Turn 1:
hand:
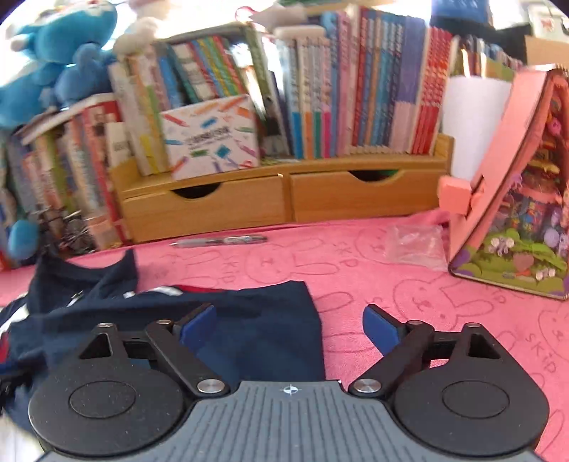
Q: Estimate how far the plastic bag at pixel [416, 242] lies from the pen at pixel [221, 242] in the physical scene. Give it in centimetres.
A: Approx. 24.6 cm.
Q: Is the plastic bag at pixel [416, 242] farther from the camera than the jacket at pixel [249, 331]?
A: Yes.
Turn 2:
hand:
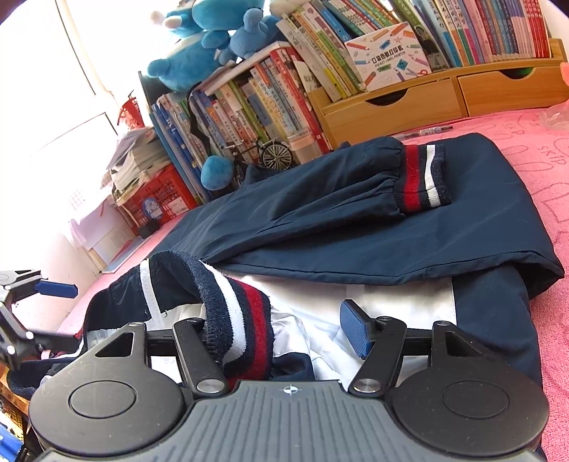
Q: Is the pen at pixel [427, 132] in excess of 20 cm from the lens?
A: Yes.
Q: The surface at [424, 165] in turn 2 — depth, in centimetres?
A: Approx. 21.3 cm.
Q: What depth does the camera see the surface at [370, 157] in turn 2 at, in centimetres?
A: Approx. 23.2 cm.
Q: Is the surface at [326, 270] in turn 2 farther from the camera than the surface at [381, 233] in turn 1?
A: No.
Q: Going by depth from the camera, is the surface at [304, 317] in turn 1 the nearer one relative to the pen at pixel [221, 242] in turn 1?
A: Yes.
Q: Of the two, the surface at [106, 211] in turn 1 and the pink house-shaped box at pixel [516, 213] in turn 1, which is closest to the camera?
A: The pink house-shaped box at pixel [516, 213] in turn 1.
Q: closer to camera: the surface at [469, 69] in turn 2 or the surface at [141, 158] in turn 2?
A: The surface at [469, 69] in turn 2.
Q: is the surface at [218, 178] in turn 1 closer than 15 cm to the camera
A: No.
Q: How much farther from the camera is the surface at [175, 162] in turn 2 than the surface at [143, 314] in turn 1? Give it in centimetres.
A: 38.7 cm.
